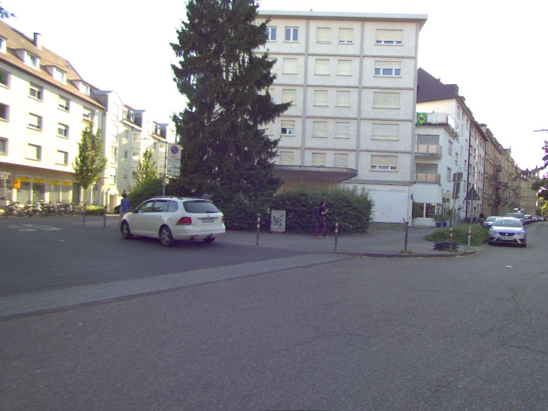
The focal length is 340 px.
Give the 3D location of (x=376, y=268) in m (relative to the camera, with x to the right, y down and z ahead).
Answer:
(2.47, 1.45, 7.96)

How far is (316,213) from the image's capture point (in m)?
15.4

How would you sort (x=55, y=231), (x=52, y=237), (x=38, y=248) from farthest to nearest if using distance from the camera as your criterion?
(x=55, y=231) → (x=52, y=237) → (x=38, y=248)

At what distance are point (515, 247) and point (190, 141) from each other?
16.0m

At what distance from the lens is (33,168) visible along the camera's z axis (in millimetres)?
34252

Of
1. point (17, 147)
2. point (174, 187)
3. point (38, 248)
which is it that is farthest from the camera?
point (17, 147)

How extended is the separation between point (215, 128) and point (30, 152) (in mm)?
26744

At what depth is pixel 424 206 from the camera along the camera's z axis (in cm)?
4070

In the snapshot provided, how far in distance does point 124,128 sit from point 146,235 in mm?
42983

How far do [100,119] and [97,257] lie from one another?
1643 inches

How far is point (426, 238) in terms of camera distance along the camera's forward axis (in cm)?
1725

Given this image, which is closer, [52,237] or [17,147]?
[52,237]

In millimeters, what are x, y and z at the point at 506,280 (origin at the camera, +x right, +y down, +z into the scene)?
(4884, 1517, 6747)

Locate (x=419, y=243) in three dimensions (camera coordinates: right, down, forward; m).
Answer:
(6.05, 1.52, 13.60)

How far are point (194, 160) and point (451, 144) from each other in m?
33.3

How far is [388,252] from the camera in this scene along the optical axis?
10667 mm

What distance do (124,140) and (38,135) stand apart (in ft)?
50.6

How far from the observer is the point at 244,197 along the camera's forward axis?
660 inches

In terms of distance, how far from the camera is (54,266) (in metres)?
6.99

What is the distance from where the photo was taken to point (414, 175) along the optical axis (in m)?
35.1

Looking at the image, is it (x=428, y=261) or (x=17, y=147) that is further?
(x=17, y=147)

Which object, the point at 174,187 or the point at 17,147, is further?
the point at 17,147

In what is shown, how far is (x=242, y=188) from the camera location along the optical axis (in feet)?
55.4
